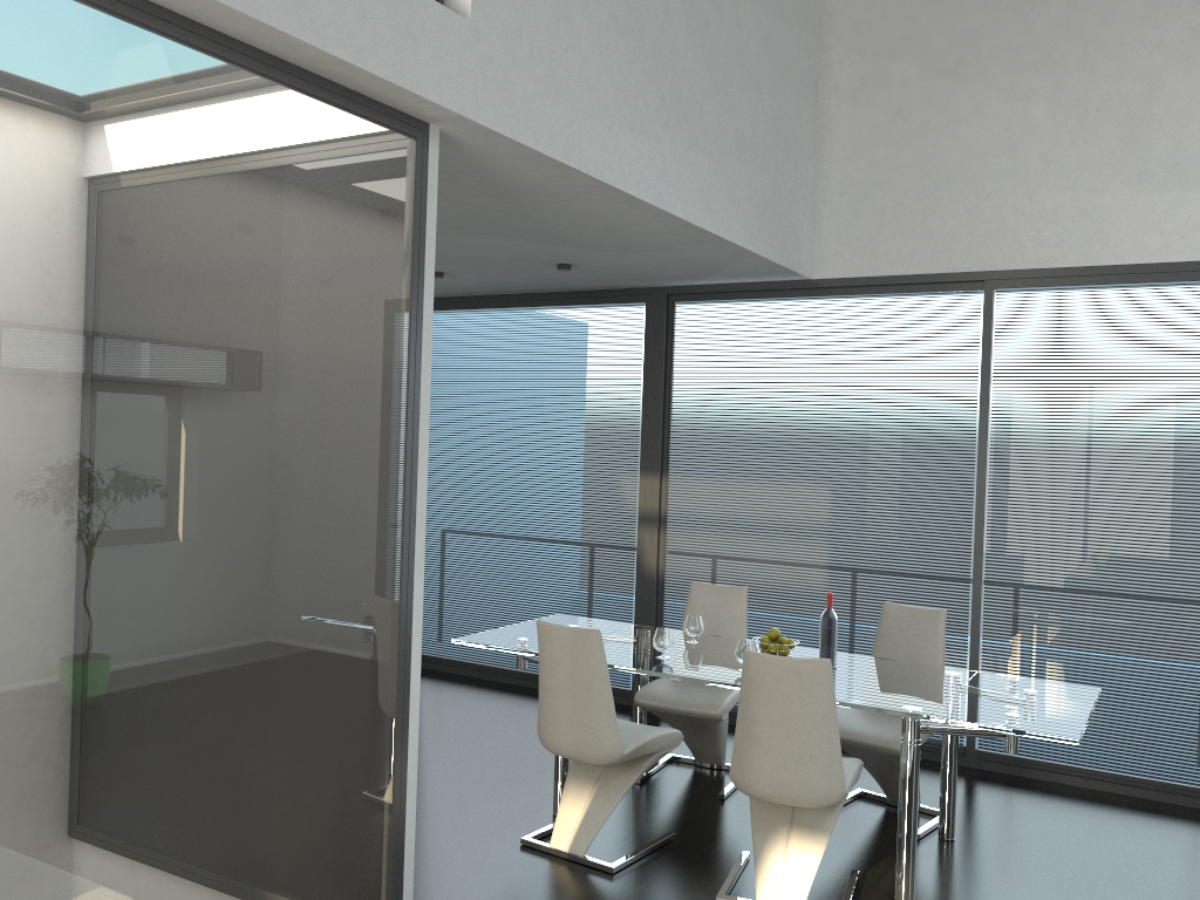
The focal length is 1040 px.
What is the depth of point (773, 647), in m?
4.56
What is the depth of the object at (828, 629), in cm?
463.2
